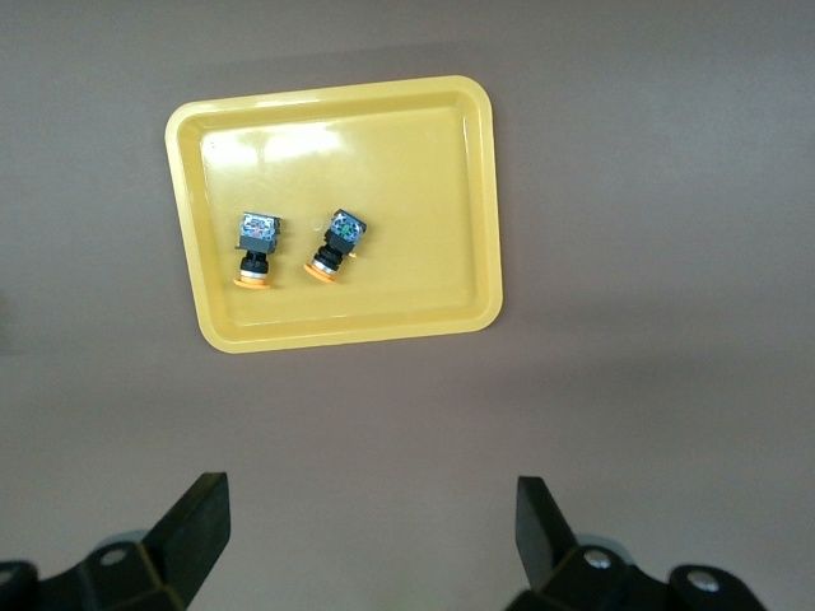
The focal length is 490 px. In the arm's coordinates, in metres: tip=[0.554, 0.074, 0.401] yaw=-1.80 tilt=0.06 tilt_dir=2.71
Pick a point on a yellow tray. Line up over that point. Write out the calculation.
Yellow tray: at (420, 255)
Where the gripper would land: (401, 298)
Gap right in the image ≈ 0.021 m
Gap up in the image ≈ 0.049 m
Image right, in the arm's axes = (cos(yaw), sin(yaw)) = (cos(-1.80), sin(-1.80)) = (-0.227, -0.974)
Image up, in the arm's axes = (-sin(yaw), cos(yaw)) = (0.974, -0.227)
Move = gap right · image right + gap up · image up = 0.021 · (-0.227, -0.974) + 0.049 · (0.974, -0.227) = (0.043, -0.032) m
Target = tip + move = (0.554, 0.074) + (0.043, -0.032) = (0.597, 0.042) m
Distance to move = √(0.043² + (-0.032)²) = 0.054 m
Lined up before the move (within 0.02 m)? 0.054 ≥ 0.02, so no
